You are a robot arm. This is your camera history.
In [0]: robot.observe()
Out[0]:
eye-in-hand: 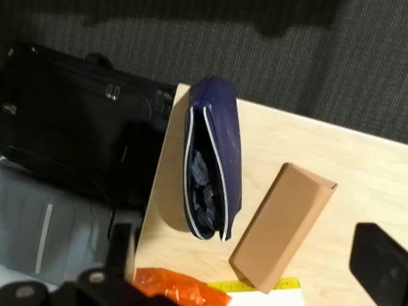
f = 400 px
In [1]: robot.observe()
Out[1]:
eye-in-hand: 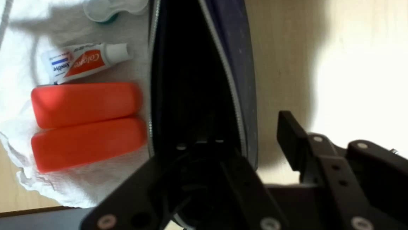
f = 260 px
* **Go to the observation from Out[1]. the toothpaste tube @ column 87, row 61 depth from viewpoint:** 24.9 cm
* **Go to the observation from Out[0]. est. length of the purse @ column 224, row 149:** 19.0 cm
